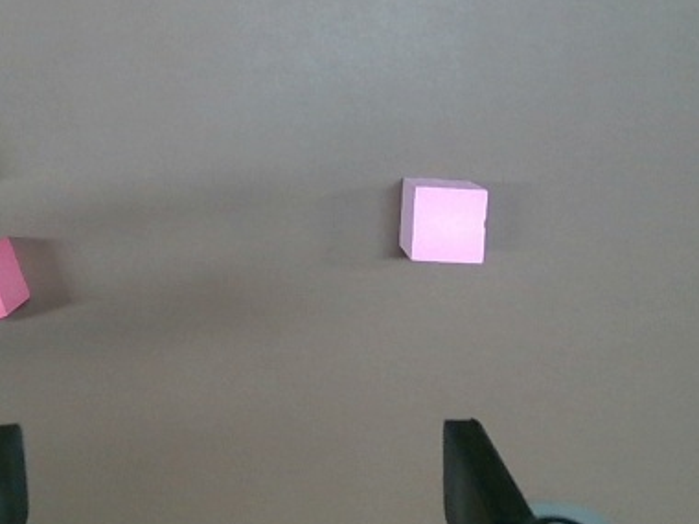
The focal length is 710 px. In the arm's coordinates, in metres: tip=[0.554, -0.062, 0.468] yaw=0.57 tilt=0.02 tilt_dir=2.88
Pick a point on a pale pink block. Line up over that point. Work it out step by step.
Pale pink block: pixel (446, 214)
Going straight down, the gripper lands at: (274, 185)
Gap right in the image ≈ 0.140 m
Gap up in the image ≈ -0.017 m
Image right, in the arm's axes = (cos(yaw), sin(yaw)) = (cos(0.57), sin(0.57)) = (0.842, 0.540)
Image up, in the arm's axes = (-sin(yaw), cos(yaw)) = (-0.540, 0.842)
Move = gap right · image right + gap up · image up = 0.140 · (0.842, 0.540) + (-0.017) · (-0.540, 0.842) = (0.127, 0.061) m
Goal = tip + move = (0.554, -0.062) + (0.127, 0.061) = (0.681, -0.001) m
Length of the move = √(0.127² + 0.061²) = 0.141 m
Lined up to begin with (within 0.02 m)? 0.141 ≥ 0.02, so no
